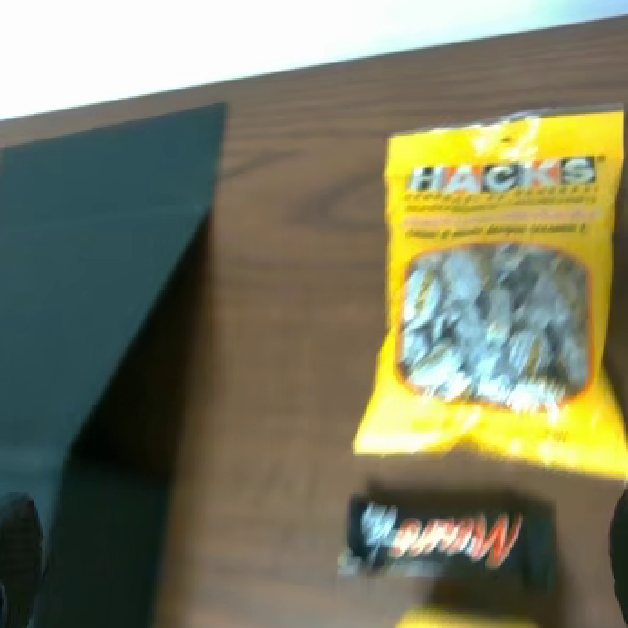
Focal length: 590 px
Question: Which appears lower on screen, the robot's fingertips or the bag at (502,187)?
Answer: the robot's fingertips

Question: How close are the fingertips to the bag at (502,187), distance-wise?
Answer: 0.227 m

